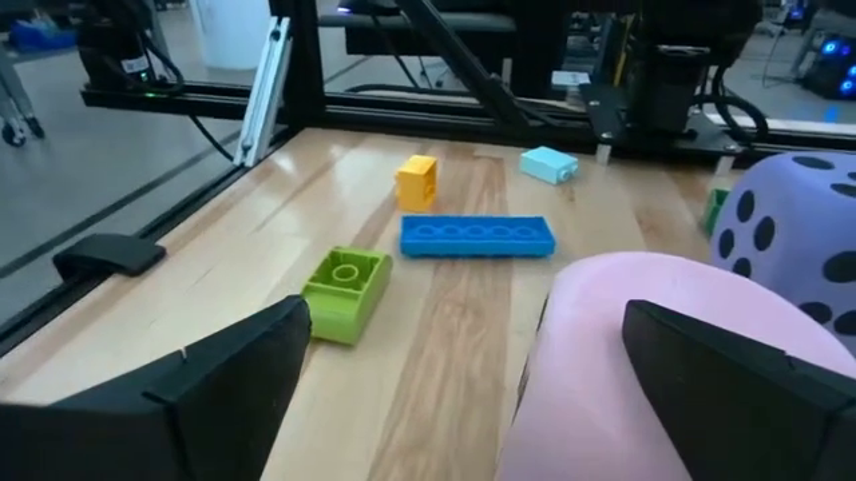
Compared with the jaws, the purple die @ (791, 234) is off to the right.
For the fingertips to be even with the purple die @ (791, 234), the arm must advance 0.09 meters.
